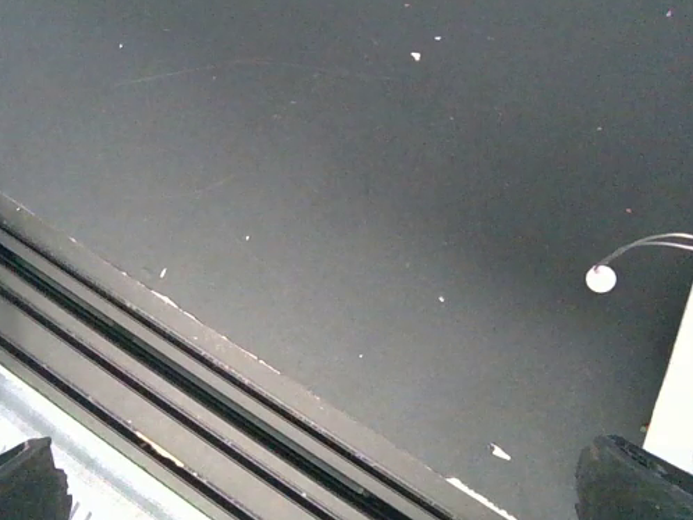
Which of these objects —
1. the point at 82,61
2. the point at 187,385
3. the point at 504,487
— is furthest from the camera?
the point at 82,61

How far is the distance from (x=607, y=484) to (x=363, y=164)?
288 mm

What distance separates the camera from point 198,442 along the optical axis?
343mm

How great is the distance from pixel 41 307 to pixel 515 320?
318 millimetres

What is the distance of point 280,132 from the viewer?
14.39 inches

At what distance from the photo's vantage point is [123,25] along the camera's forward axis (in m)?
0.388

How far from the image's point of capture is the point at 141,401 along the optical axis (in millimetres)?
350

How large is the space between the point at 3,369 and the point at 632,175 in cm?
43.2

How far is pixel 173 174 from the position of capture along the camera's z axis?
1.211ft

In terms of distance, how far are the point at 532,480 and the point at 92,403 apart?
0.286 metres

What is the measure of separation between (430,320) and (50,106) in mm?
311

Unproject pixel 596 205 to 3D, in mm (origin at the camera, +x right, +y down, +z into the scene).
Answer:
(150, -33, 340)

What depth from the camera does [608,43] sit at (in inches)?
13.89

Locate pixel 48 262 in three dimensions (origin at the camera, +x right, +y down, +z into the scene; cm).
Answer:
(-21.5, 0.1, 37.6)

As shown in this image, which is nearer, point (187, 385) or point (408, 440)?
point (408, 440)

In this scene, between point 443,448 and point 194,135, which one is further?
point 194,135

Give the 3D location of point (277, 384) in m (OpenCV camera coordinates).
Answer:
(-0.045, 0.080, 0.347)

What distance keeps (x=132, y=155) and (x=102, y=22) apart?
0.348 ft

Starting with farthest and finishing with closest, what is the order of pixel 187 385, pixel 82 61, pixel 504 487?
pixel 82 61 → pixel 187 385 → pixel 504 487

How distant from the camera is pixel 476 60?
0.359 metres

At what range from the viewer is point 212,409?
347 mm

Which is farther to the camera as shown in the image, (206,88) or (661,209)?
(206,88)

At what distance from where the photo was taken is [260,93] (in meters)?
0.370
